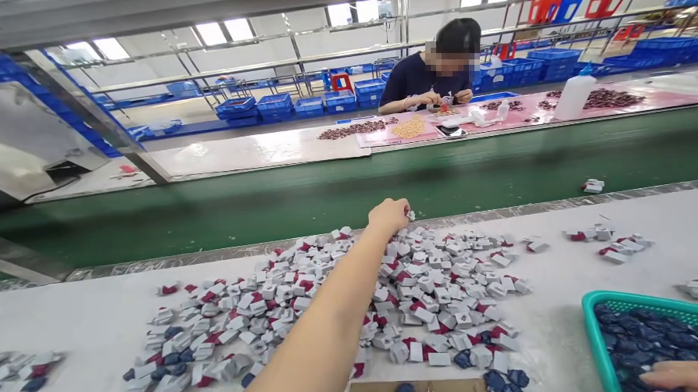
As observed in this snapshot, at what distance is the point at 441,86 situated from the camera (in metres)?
1.148

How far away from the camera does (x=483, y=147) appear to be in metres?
0.750

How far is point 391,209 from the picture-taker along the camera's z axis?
40.9cm

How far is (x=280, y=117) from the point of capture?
3.788 m

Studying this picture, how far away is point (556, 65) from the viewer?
3461 mm

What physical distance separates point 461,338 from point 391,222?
20.7 centimetres

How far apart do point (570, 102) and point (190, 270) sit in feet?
3.979

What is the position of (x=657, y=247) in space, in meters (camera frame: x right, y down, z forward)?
(0.480, 0.107, 0.352)

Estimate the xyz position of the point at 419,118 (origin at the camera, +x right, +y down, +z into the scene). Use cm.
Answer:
(29.8, -43.0, 103.4)

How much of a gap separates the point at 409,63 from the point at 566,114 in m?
0.693

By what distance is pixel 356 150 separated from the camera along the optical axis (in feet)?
2.758

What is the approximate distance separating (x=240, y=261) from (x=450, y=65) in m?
1.262

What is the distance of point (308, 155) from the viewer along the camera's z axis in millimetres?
843

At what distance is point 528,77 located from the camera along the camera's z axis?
3.563 metres

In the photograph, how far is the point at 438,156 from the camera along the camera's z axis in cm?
73.8

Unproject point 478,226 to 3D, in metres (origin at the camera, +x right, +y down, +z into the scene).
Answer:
(0.240, 0.076, 0.442)

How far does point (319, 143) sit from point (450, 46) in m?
0.649
